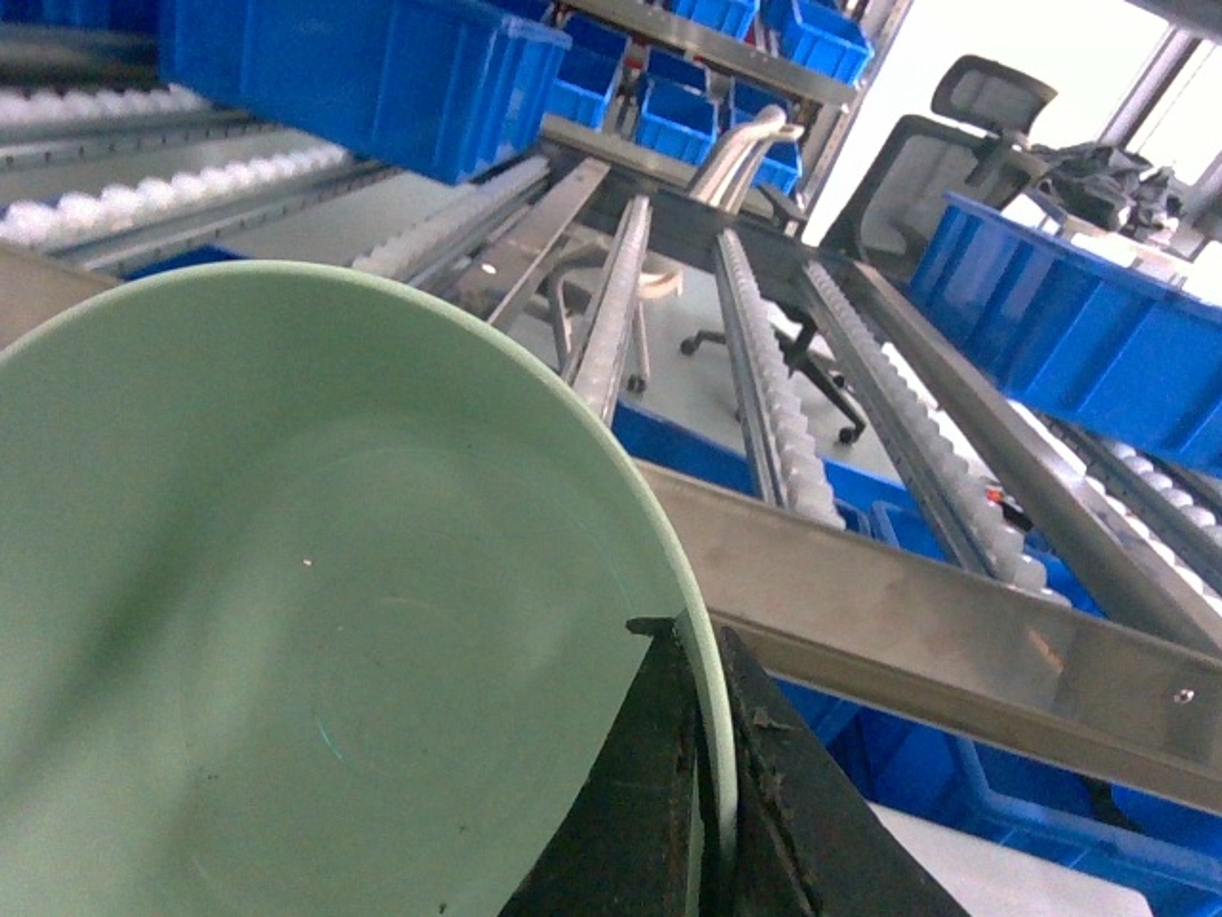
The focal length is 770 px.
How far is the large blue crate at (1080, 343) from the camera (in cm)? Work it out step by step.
Real size ≈ 17.5 cm
Opposite edges: (1051, 413), (1114, 266)
Size in the image = √((1114 - 1051)² + (413 - 266)²) = 160 px
Distance = focal length · real size / size in the image = 770 · 17.5 / 160 = 84.2 cm
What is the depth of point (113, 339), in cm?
9.4
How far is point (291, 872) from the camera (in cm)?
12.5
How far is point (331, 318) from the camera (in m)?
0.095
